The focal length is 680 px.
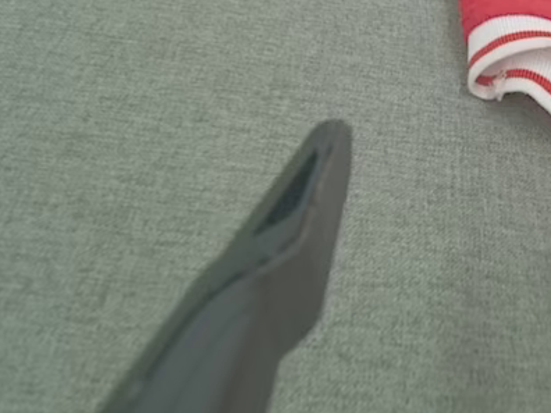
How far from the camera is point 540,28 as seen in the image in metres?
0.184

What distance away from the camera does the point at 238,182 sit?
0.182 m

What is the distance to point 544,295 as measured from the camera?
161 millimetres

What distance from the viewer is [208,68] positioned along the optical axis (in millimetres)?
206

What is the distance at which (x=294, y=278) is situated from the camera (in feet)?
0.292

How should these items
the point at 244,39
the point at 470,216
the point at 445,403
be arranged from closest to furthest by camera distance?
1. the point at 445,403
2. the point at 470,216
3. the point at 244,39

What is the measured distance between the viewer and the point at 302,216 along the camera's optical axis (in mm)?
91

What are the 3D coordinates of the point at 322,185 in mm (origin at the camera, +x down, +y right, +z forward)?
(-3, 7, 97)

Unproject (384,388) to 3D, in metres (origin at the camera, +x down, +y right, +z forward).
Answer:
(0.040, 0.024, 0.152)

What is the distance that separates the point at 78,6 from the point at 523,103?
14.1cm

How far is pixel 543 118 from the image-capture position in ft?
0.638

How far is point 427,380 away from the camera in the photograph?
0.152 m

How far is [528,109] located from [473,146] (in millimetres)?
27

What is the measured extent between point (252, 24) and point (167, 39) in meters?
0.026

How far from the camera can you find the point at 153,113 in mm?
196

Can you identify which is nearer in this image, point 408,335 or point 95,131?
point 408,335

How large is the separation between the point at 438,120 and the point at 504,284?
0.056m

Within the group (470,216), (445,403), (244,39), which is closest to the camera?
(445,403)

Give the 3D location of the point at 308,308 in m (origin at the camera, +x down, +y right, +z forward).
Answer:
(0.014, 0.005, 0.094)

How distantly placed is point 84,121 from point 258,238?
0.117 metres

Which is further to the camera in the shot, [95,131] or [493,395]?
[95,131]

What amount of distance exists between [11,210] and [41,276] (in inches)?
0.78

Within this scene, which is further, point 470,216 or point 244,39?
point 244,39
